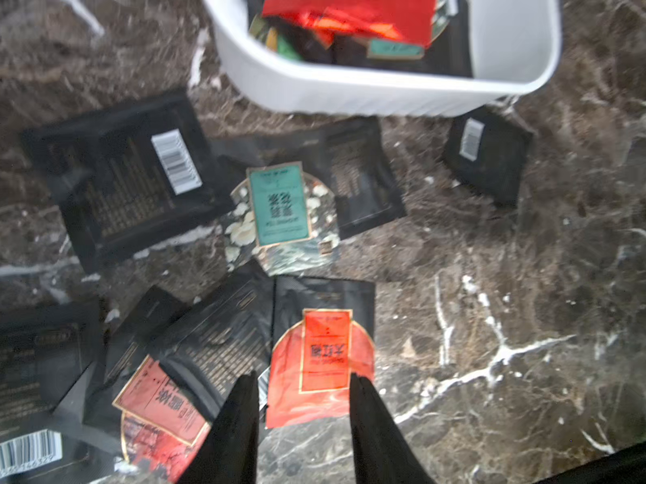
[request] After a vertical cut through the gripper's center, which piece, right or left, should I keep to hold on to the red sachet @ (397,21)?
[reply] right
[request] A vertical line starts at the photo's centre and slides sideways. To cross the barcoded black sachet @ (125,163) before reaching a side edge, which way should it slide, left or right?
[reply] left
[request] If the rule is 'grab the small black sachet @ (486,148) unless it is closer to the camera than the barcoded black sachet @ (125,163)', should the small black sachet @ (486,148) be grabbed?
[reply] yes
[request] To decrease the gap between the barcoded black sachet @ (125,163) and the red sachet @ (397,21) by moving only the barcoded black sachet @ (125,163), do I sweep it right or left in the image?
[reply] right
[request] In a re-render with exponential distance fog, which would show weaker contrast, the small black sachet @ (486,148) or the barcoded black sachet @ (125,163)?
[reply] the small black sachet
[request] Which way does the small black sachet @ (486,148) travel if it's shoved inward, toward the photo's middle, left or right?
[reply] left
